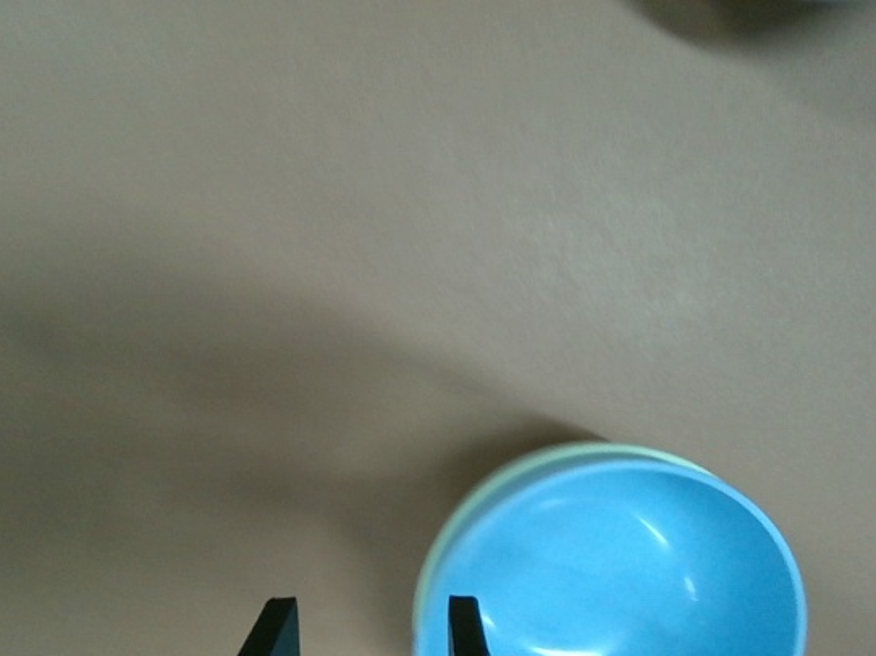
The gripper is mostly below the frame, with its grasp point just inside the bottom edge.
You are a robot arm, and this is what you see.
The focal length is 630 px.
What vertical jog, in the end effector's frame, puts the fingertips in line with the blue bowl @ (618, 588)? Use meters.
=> 0.027 meters down.
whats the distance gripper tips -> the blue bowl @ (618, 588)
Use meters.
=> 0.138 meters.
